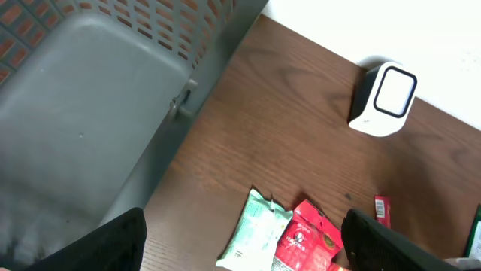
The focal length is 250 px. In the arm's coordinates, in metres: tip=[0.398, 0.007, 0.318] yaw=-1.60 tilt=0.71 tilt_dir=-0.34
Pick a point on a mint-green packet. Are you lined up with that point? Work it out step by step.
Mint-green packet: pixel (255, 233)
Spot straight below the gripper: (191, 196)
Offset right in the image ≈ 0.103 m
Offset up in the image ≈ -0.058 m
Image right, in the arm's axes = (cos(yaw), sin(yaw)) = (cos(-1.60), sin(-1.60)) = (-0.029, -1.000)
Image up, in the arm's axes = (-sin(yaw), cos(yaw)) = (1.000, -0.029)
Move = offset right × image right + offset up × image up = 0.103 × (-0.029, -1.000) + (-0.058) × (1.000, -0.029) = (-0.061, -0.101) m
New position = tip + move = (0.398, 0.007) + (-0.061, -0.101) = (0.337, -0.094) m
Distance to move = √((-0.061)² + (-0.101)²) = 0.118 m
Lined up (within 0.02 m)? 0.118 ≥ 0.02, so no
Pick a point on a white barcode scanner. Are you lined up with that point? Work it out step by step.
White barcode scanner: pixel (383, 98)
Spot straight below the gripper: (191, 196)
Offset right in the image ≈ 0.332 m
Offset up in the image ≈ 0.176 m
Image right, in the arm's axes = (cos(yaw), sin(yaw)) = (cos(-1.60), sin(-1.60)) = (-0.029, -1.000)
Image up, in the arm's axes = (-sin(yaw), cos(yaw)) = (1.000, -0.029)
Move = offset right × image right + offset up × image up = 0.332 × (-0.029, -1.000) + 0.176 × (1.000, -0.029) = (0.166, -0.337) m
New position = tip + move = (0.398, 0.007) + (0.166, -0.337) = (0.564, -0.330) m
Distance to move = √(0.166² + (-0.337)²) = 0.376 m
Lined up (within 0.02 m)? 0.376 ≥ 0.02, so no
